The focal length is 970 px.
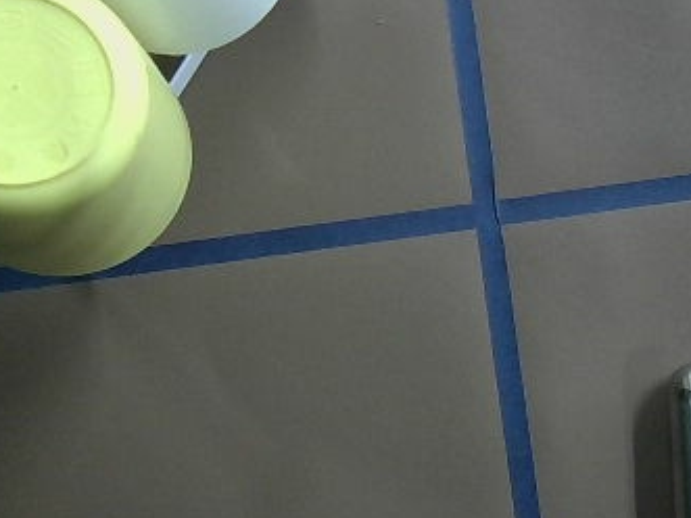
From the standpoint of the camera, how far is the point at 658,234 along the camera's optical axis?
0.366 meters

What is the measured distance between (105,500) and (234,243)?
11.0cm

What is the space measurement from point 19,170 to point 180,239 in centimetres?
15.8

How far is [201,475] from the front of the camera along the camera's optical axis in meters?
0.380

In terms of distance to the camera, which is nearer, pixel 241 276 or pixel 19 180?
pixel 19 180

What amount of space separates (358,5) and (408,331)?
0.127 metres

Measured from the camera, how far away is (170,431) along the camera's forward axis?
1.251ft

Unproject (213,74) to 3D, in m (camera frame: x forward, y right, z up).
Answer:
(0.379, -0.050, 0.071)

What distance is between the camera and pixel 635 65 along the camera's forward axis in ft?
1.202

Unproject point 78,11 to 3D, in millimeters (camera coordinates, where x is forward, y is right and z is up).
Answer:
(226, -60, 56)

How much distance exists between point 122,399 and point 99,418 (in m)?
0.011

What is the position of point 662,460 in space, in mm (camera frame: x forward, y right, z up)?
(366, 122, -78)

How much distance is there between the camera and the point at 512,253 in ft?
1.216

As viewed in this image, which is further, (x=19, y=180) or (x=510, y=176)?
(x=510, y=176)

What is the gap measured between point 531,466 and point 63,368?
0.601 feet

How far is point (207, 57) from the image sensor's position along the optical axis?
1.245ft

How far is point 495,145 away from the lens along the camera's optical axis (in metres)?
0.371

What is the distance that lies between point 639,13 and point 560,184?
0.073 m

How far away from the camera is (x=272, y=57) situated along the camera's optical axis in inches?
14.86

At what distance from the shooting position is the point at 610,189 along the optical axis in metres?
0.368

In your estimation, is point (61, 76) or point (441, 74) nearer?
point (61, 76)
